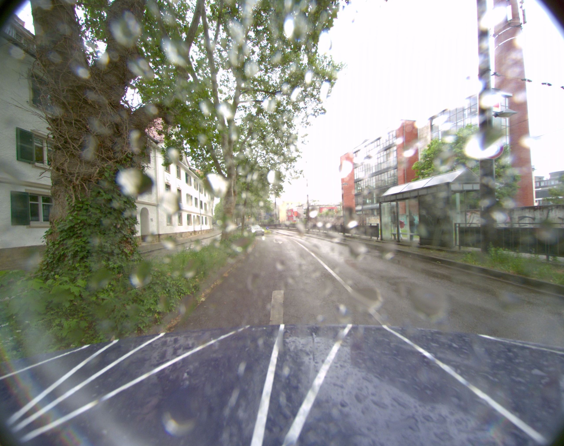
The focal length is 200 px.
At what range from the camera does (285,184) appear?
2210 centimetres

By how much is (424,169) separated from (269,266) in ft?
95.0

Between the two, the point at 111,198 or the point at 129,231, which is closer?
the point at 111,198

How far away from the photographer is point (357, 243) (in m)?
13.3

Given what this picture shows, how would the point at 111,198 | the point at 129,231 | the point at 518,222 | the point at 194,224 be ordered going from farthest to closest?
the point at 194,224
the point at 518,222
the point at 129,231
the point at 111,198

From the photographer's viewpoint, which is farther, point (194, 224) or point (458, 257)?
point (194, 224)

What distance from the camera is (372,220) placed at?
28659mm

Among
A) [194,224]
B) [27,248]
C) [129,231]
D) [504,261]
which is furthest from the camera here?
[194,224]

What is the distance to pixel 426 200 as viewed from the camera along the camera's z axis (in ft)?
28.2

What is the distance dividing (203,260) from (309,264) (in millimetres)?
3807

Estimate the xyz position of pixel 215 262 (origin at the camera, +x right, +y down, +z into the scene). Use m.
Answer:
(-2.30, 1.36, 6.85)

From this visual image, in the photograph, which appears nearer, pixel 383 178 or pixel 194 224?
pixel 194 224

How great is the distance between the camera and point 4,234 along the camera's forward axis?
338 inches

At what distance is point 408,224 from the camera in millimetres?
9706

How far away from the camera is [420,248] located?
8.88m

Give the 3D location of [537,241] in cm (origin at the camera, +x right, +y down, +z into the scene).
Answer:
(692, 52, 538)

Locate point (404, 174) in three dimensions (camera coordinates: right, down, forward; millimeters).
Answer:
(20338, -7915, 33011)

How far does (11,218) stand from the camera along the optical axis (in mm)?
8793

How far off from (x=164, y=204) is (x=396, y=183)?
3542 cm

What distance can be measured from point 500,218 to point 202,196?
39.1 meters

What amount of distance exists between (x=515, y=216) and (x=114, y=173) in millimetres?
19961

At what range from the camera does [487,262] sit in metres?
5.55

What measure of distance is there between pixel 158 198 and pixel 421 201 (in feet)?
71.5
